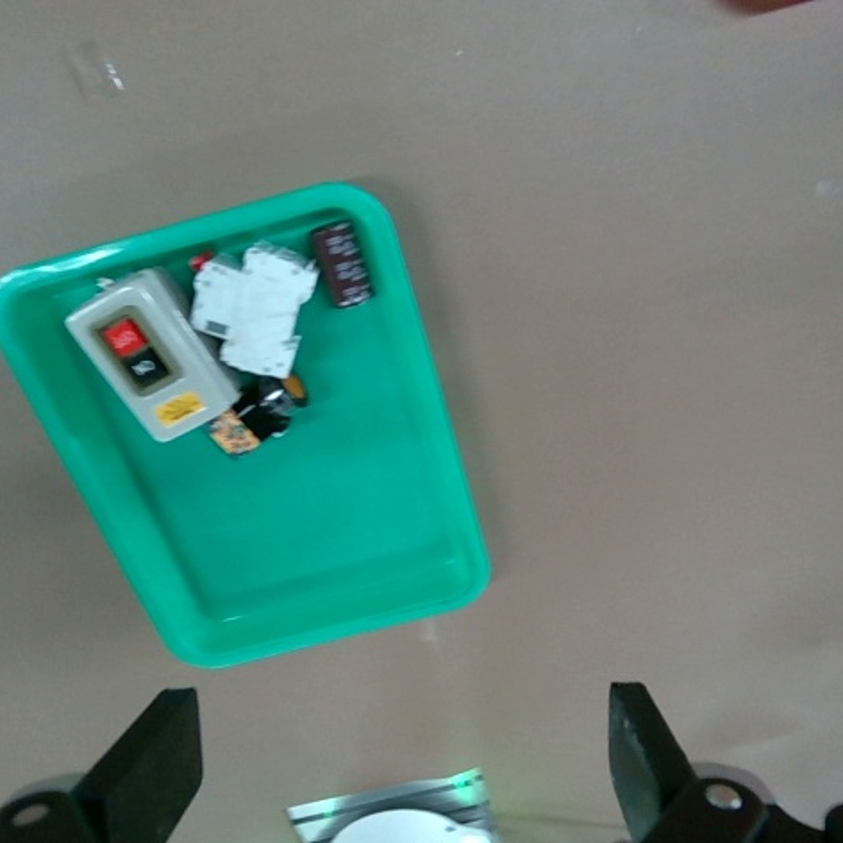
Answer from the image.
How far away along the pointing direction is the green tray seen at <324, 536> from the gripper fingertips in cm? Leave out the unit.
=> 38.0
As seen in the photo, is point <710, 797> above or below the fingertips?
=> below
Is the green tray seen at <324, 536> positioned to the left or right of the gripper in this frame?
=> left
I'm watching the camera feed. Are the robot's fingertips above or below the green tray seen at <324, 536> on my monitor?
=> below
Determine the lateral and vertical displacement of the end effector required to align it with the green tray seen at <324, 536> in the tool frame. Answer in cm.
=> 9.2 left, 5.0 down
